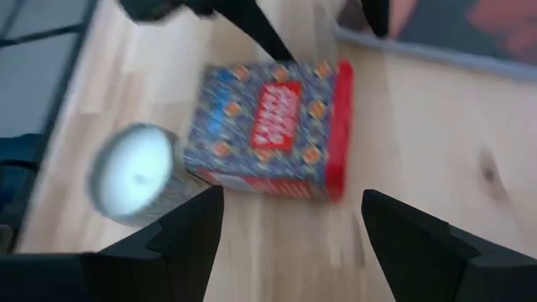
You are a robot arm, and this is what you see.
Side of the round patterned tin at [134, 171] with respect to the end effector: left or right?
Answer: left
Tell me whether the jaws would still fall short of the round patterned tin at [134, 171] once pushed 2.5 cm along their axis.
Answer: yes
